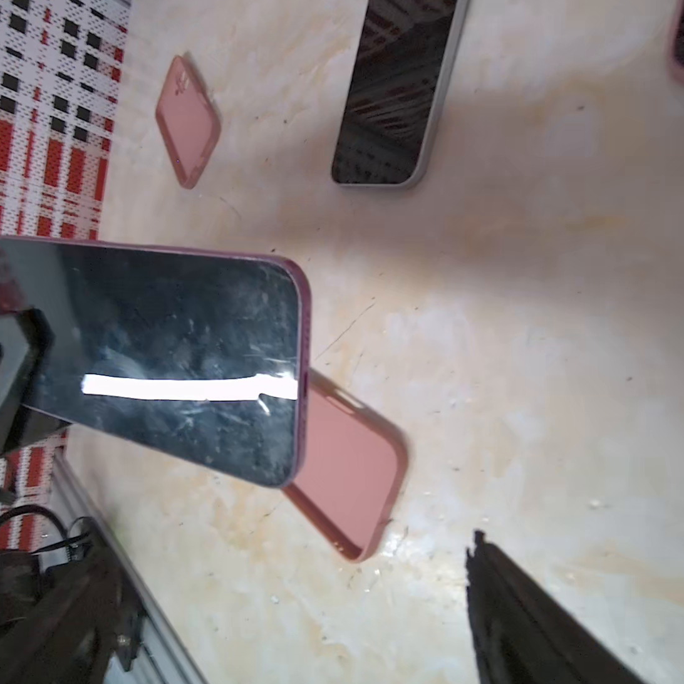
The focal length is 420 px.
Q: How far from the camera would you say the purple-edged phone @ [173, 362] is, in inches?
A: Around 5.6 inches.
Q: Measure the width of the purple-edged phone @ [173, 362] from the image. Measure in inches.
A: The purple-edged phone @ [173, 362]: about 2.6 inches.
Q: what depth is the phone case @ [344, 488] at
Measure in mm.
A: Somewhere near 260 millimeters.
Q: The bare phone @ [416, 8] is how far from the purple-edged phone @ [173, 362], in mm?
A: Straight line: 237 millimeters.
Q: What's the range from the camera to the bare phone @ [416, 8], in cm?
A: I'd estimate 24.0 centimeters.
